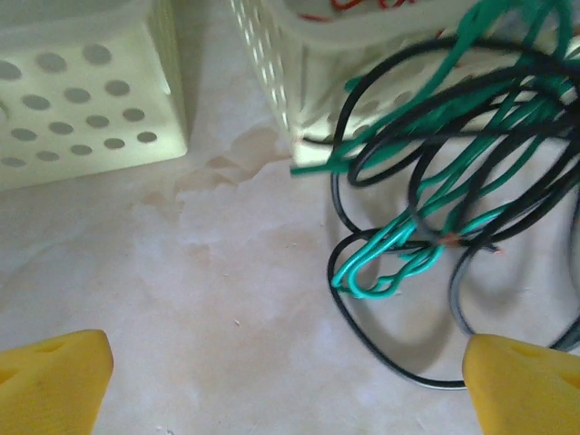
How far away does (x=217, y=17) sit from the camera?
0.752 ft

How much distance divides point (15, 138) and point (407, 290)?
17.3cm

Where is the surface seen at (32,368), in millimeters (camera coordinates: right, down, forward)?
(-51, 30, 69)

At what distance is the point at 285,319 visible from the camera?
0.483 ft

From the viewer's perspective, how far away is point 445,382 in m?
0.136

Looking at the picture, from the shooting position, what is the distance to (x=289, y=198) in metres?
0.172

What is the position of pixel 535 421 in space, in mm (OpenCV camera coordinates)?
(48, 40, 69)

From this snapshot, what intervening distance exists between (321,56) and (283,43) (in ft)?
0.058

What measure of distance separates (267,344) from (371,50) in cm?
11.4

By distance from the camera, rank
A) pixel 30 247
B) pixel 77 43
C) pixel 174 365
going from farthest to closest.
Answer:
pixel 30 247 > pixel 174 365 > pixel 77 43

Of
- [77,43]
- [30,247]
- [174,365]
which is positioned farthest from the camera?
[30,247]

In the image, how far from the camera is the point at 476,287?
0.504 feet

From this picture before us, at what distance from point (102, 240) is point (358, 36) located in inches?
5.38

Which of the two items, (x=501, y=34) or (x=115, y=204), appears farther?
(x=115, y=204)

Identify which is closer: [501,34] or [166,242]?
[501,34]

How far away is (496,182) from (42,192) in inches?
8.59

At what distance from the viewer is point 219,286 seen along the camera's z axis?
15.3 centimetres

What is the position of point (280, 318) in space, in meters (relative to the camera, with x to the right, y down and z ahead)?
(-0.004, 0.042, 0.147)

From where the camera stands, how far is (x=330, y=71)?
0.118 m

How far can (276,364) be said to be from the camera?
139mm

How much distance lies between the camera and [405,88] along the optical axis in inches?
5.58

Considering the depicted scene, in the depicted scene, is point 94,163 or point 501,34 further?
point 94,163

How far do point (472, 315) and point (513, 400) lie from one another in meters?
0.078
